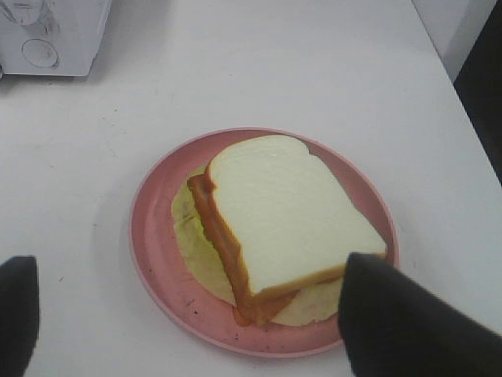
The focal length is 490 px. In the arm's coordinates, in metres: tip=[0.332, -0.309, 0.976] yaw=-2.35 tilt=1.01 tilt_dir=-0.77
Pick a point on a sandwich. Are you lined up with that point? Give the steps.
Sandwich: at (288, 216)
Spot straight below the gripper: below the picture
Gap right in the picture ≈ 0.077 m
Gap up in the picture ≈ 0.140 m
Picture right, in the arm's axes = (cos(yaw), sin(yaw)) = (cos(-2.35), sin(-2.35)) = (-0.703, -0.711)
Picture up, in the arm's axes = (-sin(yaw), cos(yaw)) = (0.711, -0.703)
Move = gap right × picture right + gap up × picture up = 0.077 × (-0.703, -0.711) + 0.140 × (0.711, -0.703) = (0.045, -0.153) m
Target = tip + move = (0.332, -0.309) + (0.045, -0.153) = (0.377, -0.462) m
Distance to move = √(0.045² + (-0.153)²) = 0.159 m
Lined up (within 0.02 m)? 0.159 ≥ 0.02, so no
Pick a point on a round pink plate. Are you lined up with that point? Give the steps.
Round pink plate: at (156, 251)
Spot straight below the gripper: below the picture
Gap right in the picture ≈ -0.023 m
Gap up in the picture ≈ 0.133 m
Picture right, in the arm's axes = (cos(yaw), sin(yaw)) = (cos(-2.35), sin(-2.35)) = (-0.703, -0.711)
Picture up, in the arm's axes = (-sin(yaw), cos(yaw)) = (0.711, -0.703)
Move = gap right × picture right + gap up × picture up = -0.023 × (-0.703, -0.711) + 0.133 × (0.711, -0.703) = (0.111, -0.077) m
Target = tip + move = (0.332, -0.309) + (0.111, -0.077) = (0.443, -0.386) m
Distance to move = √(0.111² + (-0.077)²) = 0.135 m
Lined up (within 0.02 m)? 0.135 ≥ 0.02, so no
